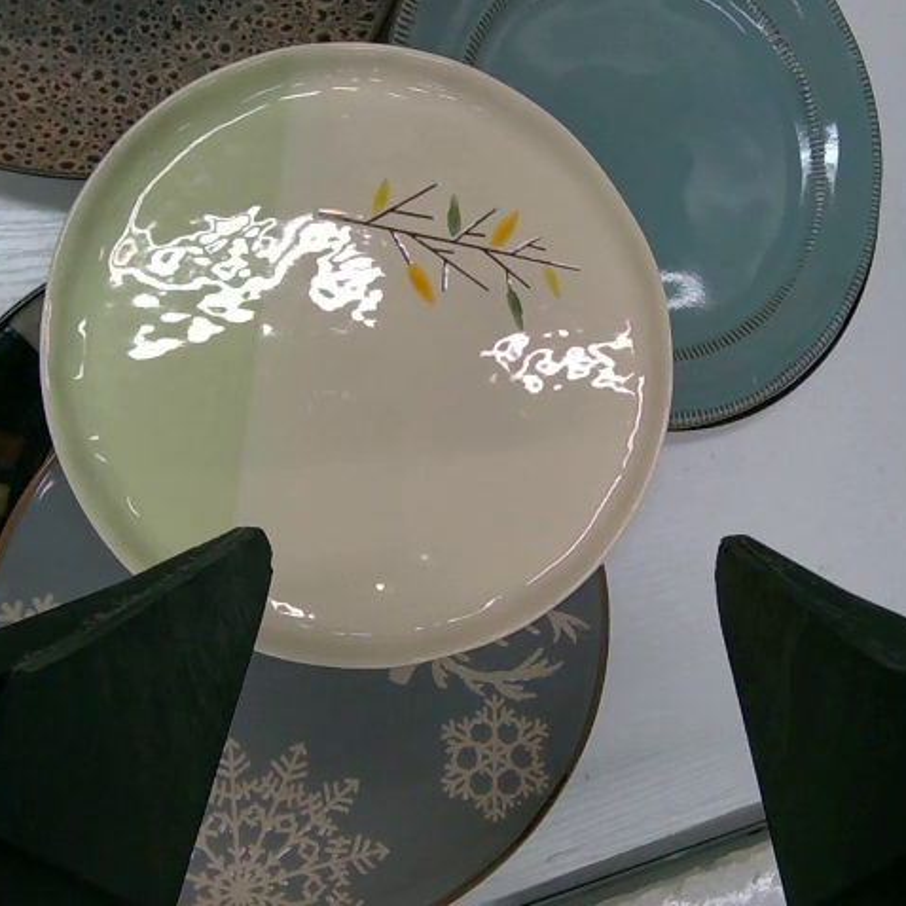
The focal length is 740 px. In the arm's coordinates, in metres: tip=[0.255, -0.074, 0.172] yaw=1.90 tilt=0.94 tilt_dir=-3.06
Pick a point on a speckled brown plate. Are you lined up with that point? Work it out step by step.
Speckled brown plate: pixel (33, 82)
Spot straight below the gripper: (394, 515)
Offset right in the image ≈ -0.120 m
Offset up in the image ≈ 0.147 m
Image right, in the arm's axes = (cos(yaw), sin(yaw)) = (cos(1.90), sin(1.90)) = (-0.323, 0.946)
Image up, in the arm's axes = (-sin(yaw), cos(yaw)) = (-0.946, -0.323)
Move = offset right × image right + offset up × image up = -0.120 × (-0.323, 0.946) + 0.147 × (-0.946, -0.323) = (-0.100, -0.161) m
Target = tip + move = (0.255, -0.074) + (-0.100, -0.161) = (0.155, -0.235) m
Length of the move = √((-0.100)² + (-0.161)²) = 0.190 m
Lined up (within 0.02 m)? 0.190 ≥ 0.02, so no
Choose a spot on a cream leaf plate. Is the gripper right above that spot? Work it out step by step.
Cream leaf plate: pixel (357, 309)
Spot straight below the gripper: (394, 515)
Offset right in the image ≈ -0.014 m
Offset up in the image ≈ 0.070 m
Image right, in the arm's axes = (cos(yaw), sin(yaw)) = (cos(1.90), sin(1.90)) = (-0.323, 0.946)
Image up, in the arm's axes = (-sin(yaw), cos(yaw)) = (-0.946, -0.323)
Move = offset right × image right + offset up × image up = -0.014 × (-0.323, 0.946) + 0.070 × (-0.946, -0.323) = (-0.062, -0.036) m
Target = tip + move = (0.255, -0.074) + (-0.062, -0.036) = (0.193, -0.110) m
Length of the move = √((-0.062)² + (-0.036)²) = 0.072 m
Lined up (within 0.02 m)? 0.072 ≥ 0.02, so no
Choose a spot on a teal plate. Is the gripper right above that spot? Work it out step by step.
Teal plate: pixel (726, 110)
Spot straight below the gripper: (394, 515)
Offset right in the image ≈ 0.143 m
Offset up in the image ≈ 0.172 m
Image right, in the arm's axes = (cos(yaw), sin(yaw)) = (cos(1.90), sin(1.90)) = (-0.323, 0.946)
Image up, in the arm's axes = (-sin(yaw), cos(yaw)) = (-0.946, -0.323)
Move = offset right × image right + offset up × image up = 0.143 × (-0.323, 0.946) + 0.172 × (-0.946, -0.323) = (-0.209, 0.080) m
Target = tip + move = (0.255, -0.074) + (-0.209, 0.080) = (0.046, 0.006) m
Length of the move = √((-0.209)² + 0.080²) = 0.224 m
Lined up (within 0.02 m)? 0.224 ≥ 0.02, so no
